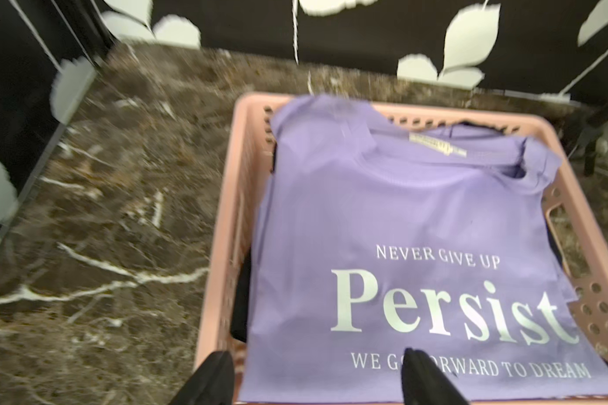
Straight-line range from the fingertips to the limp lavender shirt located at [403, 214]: 0.194m.
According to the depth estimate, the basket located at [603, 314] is 0.249m from the camera.
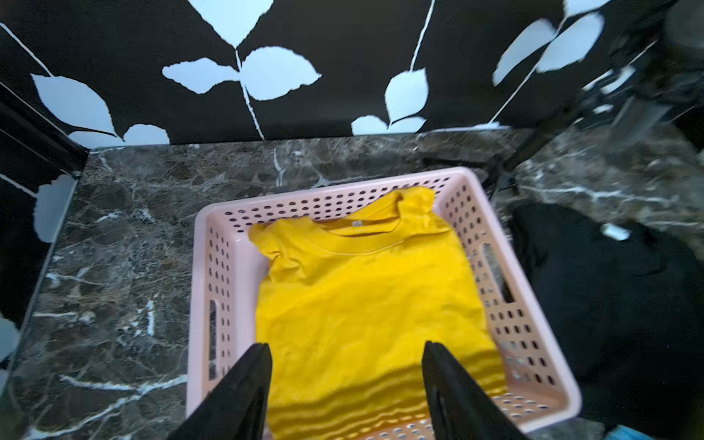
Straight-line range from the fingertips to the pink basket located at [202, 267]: 0.207m.
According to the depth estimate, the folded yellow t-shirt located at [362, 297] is 0.311m from the camera.
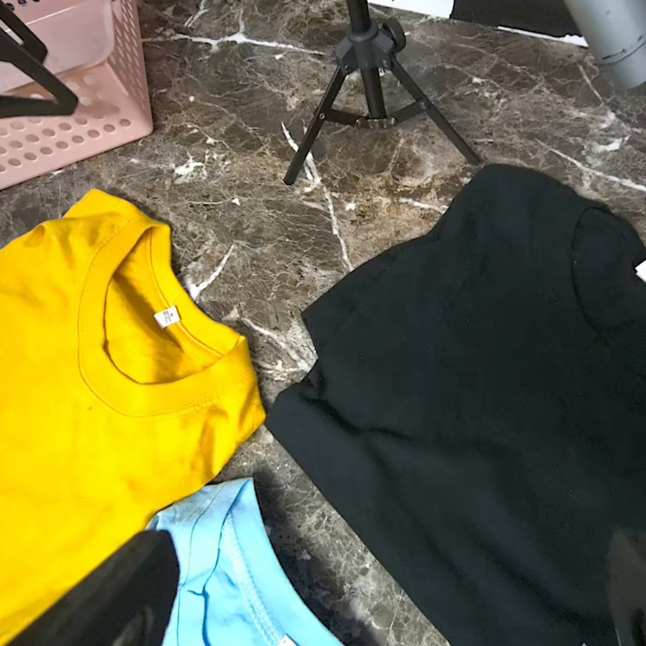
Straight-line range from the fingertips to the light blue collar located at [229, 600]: 0.199m.
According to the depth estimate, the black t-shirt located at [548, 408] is 0.275m from the camera.
